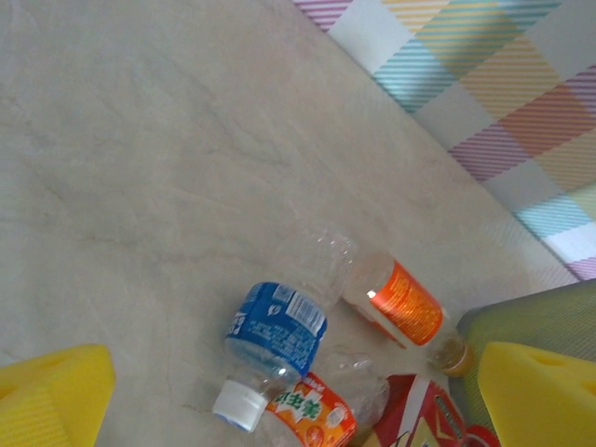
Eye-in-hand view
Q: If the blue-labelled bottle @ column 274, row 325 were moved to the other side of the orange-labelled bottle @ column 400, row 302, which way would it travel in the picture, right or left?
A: right
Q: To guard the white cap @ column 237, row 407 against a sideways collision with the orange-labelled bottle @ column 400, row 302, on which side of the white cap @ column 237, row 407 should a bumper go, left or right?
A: right
